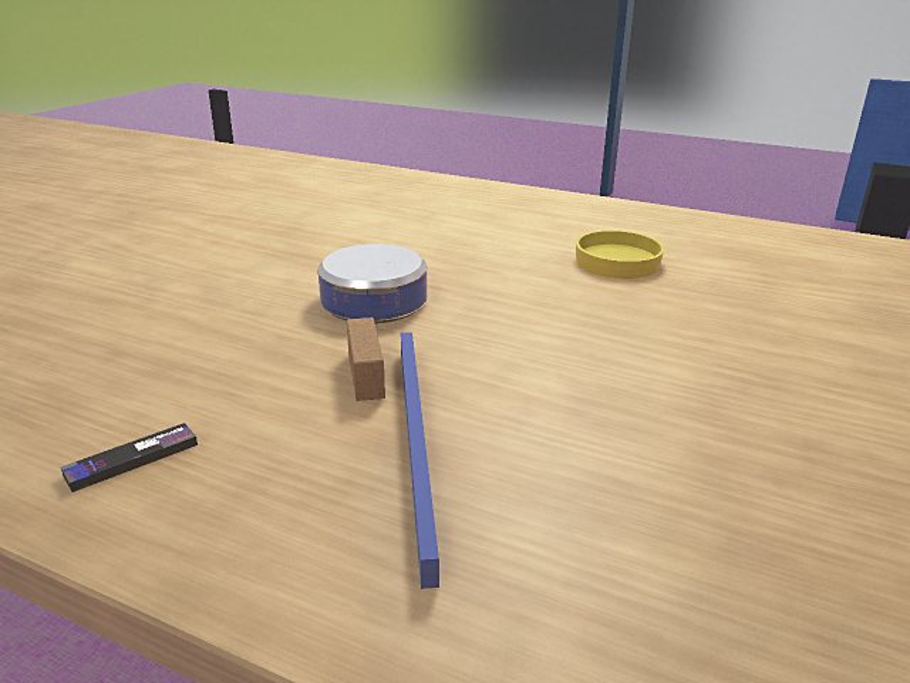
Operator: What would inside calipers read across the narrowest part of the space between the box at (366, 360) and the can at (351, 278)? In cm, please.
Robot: 4.2 cm.
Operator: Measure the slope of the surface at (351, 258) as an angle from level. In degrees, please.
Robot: 0 deg.
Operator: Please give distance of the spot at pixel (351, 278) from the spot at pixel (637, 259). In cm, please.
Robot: 27.2 cm.
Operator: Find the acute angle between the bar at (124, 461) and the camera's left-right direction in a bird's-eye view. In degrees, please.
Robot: 39 deg.
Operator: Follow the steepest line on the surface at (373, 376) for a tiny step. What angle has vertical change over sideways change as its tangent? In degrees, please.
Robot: 90 deg.
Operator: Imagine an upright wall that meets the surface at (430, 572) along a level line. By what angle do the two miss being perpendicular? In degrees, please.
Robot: 90 deg.
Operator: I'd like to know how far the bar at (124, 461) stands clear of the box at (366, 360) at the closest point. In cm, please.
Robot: 9.8 cm.
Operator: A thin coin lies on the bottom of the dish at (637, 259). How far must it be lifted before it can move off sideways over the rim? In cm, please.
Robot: 1.3 cm.
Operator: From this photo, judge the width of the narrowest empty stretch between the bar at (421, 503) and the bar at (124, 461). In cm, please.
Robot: 12.1 cm.
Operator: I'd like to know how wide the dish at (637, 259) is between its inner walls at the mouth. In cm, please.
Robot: 7.3 cm.
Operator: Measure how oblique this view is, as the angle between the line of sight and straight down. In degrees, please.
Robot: 62 deg.
